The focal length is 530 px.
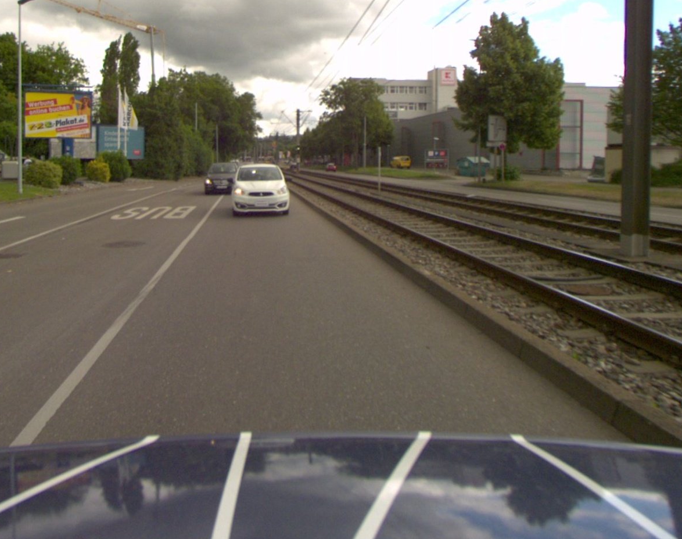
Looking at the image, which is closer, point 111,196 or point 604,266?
point 604,266

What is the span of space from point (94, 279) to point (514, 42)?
35722 mm

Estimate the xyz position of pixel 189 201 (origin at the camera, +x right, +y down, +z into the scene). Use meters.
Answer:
(-6.47, -2.78, 21.33)

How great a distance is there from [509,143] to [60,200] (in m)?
28.8

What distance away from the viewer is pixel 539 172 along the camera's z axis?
61.4m

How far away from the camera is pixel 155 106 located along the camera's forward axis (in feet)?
135

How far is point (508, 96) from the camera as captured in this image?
3558 cm

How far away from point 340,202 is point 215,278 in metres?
13.5

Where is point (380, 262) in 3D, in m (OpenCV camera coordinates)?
(0.52, -0.14, 8.49)

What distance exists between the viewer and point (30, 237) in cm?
1113

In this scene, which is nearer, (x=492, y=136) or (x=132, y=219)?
(x=132, y=219)

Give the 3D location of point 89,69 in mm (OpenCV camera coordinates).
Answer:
(-31851, -24754, 59253)

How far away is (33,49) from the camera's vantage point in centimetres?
5488

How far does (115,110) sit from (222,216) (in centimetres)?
3158

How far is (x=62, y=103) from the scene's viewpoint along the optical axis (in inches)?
1046

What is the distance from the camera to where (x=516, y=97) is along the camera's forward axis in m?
35.8

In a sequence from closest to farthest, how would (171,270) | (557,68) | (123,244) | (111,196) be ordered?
1. (171,270)
2. (123,244)
3. (111,196)
4. (557,68)

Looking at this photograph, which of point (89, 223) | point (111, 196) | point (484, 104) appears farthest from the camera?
point (484, 104)

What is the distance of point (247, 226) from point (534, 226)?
6759 mm

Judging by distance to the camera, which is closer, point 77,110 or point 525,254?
point 525,254

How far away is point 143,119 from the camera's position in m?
46.0

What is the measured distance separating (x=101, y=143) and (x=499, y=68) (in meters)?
30.2

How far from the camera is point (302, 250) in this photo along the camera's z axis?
9.98 meters
